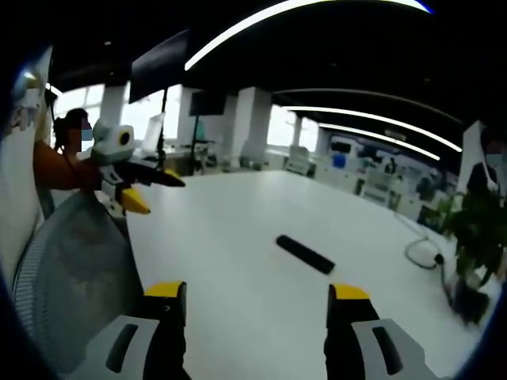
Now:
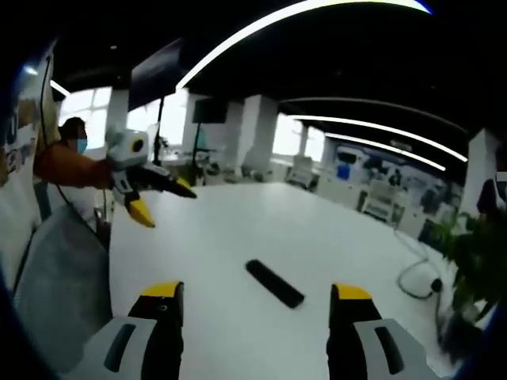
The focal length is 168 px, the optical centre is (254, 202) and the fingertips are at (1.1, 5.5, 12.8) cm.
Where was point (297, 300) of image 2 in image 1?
[328, 266]
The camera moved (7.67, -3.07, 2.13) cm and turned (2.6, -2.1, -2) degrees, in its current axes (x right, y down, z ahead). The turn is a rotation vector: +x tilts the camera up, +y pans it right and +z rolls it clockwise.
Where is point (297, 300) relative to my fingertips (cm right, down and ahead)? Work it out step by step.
Match in image 1: (328, 266)
Lens distortion: too large to triangulate
Depth ≈ 27.3 cm
Right of the camera ≈ 8.1 cm
Down from the camera ≈ 18.6 cm
Offset = (right, down, depth) - fingertips = (8.1, 18.6, 27.3) - (1.1, 5.5, 12.8) = (7.0, 13.1, 14.5) cm
Between the fingers? no
